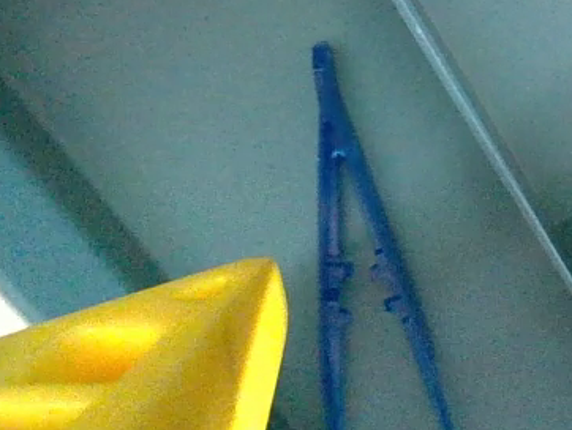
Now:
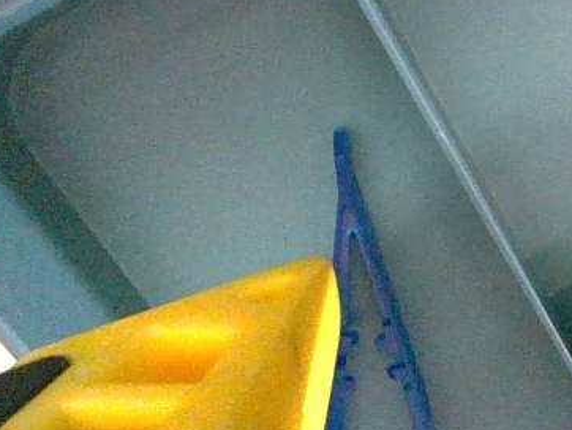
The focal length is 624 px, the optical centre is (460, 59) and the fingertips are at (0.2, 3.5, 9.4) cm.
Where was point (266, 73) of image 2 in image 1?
out of view
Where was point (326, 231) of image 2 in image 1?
[312, 155]
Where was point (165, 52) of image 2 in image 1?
out of view
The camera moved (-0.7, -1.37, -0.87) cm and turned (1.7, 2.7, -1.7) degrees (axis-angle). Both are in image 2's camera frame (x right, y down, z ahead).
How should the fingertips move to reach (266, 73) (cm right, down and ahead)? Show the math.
Same point in image 1: out of view, so can't triangulate
Depth by eye: about 12.1 cm
Right of the camera = (x - centre x) * depth / focal length = (266 - 460) * 12.1 / 624 = -3.8 cm
Down from the camera = (y - centre y) * depth / focal length = (73 - 59) * 12.1 / 624 = 0.3 cm
From the fingertips = (right, down, depth) - fingertips = (-3.8, 0.3, 12.1) - (0.2, 3.5, 9.4) = (-4.0, -3.2, 2.7) cm
If I closed now, would that point be between the fingertips? no
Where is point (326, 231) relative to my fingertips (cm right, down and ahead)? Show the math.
Same point in image 1: (312, 155)
Lens distortion: small
Without the rotation = (312, 155) rotated by (-1.7, -2.7, 1.7) degrees = (277, 170)
Shift in y = 170 - 231 = -61 px
Pixels from centre = 170 - 59 = 111 px
Depth = (focal length * move down - pixels from centre * move ahead) / shift = (624 * (-1.37) - 111 * (-0.87)) / (-61) = (-854.88 - (-96.57)) / (-61) = -758.31 / (-61) = 12.4 cm
Right of the camera = (x - centre x) * depth / focal length = (326 - 460) * 12.4 / 624 = -2.7 cm
Down from the camera = (y - centre y) * depth / focal length = (231 - 59) * 12.4 / 624 = 3.4 cm
From the fingertips = (right, down, depth) - fingertips = (-2.7, 3.4, 12.4) - (0.2, 3.5, 9.4) = (-2.9, -0.1, 3.0) cm
If I closed now, would that point be between the fingertips? no
